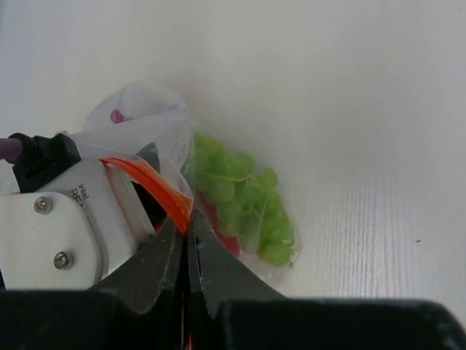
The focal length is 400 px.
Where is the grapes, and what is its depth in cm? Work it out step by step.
Pixel: (242, 194)
Endpoints: (212, 138), (283, 266)
Span in the image = sqrt((283 - 212)^2 + (266 - 138)^2) = 146 px
Physical span ≈ 11.9 cm
Distance = focal length * physical span / span in the image = 400 * 11.9 / 146 = 32.6 cm
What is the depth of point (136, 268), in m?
0.089
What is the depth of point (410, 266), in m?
0.309
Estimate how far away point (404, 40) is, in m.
0.329
